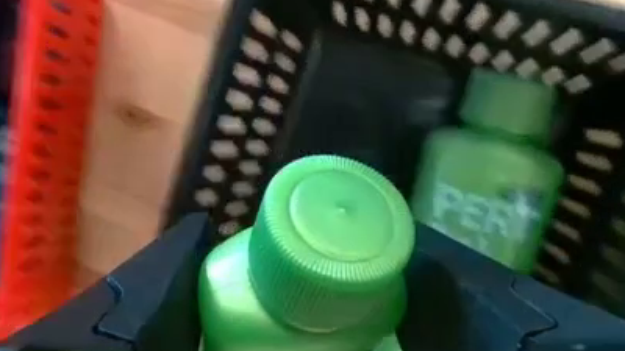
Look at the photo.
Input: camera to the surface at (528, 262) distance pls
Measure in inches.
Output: 5.7
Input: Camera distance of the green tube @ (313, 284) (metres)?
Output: 0.079
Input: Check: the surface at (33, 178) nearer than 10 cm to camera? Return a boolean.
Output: false
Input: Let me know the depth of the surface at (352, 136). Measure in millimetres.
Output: 172
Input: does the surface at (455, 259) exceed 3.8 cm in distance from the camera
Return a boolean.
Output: true
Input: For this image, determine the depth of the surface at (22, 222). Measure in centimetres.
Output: 13.3
